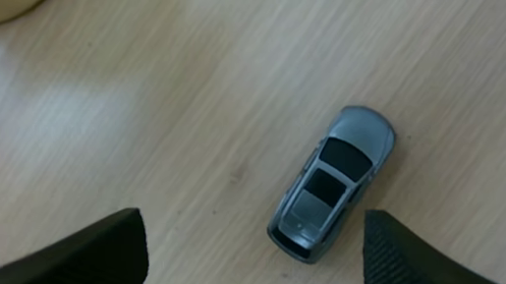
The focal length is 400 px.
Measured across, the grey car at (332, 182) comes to 25 mm.
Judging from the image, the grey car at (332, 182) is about 66 mm long.
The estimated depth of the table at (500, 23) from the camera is 168 mm.
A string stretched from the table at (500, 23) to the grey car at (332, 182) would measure 100 mm.
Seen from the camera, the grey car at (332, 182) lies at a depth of 151 mm.
